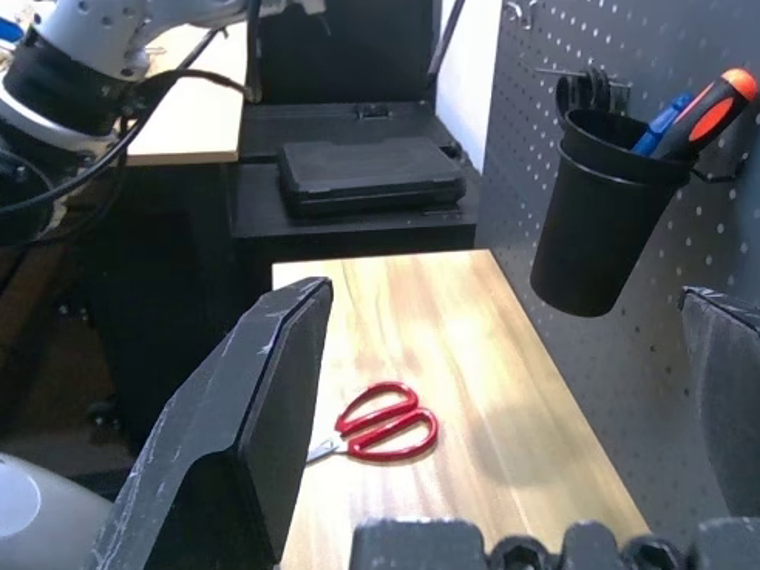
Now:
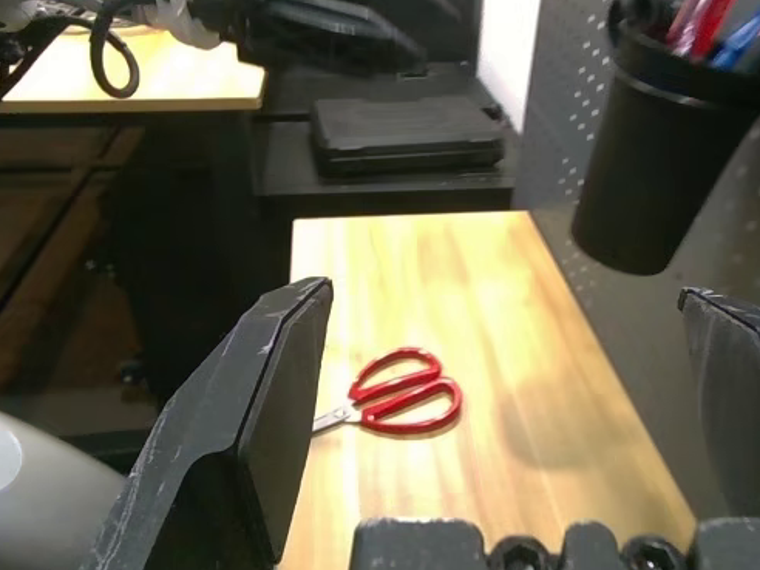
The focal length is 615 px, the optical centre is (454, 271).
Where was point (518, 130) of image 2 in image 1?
[478, 171]
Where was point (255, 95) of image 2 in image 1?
[233, 148]
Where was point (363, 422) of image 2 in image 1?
[350, 452]
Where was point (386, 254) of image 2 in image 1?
[361, 294]
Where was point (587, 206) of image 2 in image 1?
[543, 260]
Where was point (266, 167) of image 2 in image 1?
[238, 210]
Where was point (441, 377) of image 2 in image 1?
[418, 408]
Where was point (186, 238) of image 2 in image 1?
[161, 281]
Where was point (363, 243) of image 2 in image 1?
[339, 284]
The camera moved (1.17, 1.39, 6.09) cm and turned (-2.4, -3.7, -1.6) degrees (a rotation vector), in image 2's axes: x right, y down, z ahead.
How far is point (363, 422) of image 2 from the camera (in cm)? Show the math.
In image 1: (350, 452)
Lens distortion: small
Without the rotation = (350, 452) rotated by (2.4, 3.7, 1.6) degrees = (387, 420)
Parallax in x = 387 - 363 = 24 px
Pixels from centre = 387 - 454 = -67 px
Depth = (focal length × move right - pixels from centre × move ahead) / parallax = (615 × 1.17 - (-67) × 6.09) / 24 = (719.55 - (-408.03)) / 24 = 1127.58 / 24 = 47.0 cm
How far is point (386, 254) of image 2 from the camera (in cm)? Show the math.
In image 1: (361, 294)
Lens distortion: small
Without the rotation = (361, 294) rotated by (2.4, 3.7, 1.6) degrees = (401, 266)
Parallax in x = 401 - 386 = 15 px
Pixels from centre = 401 - 454 = -53 px
Depth = (focal length × move right - pixels from centre × move ahead) / parallax = (615 × 1.17 - (-53) × 6.09) / 15 = (719.55 - (-322.77)) / 15 = 1042.32 / 15 = 69.5 cm
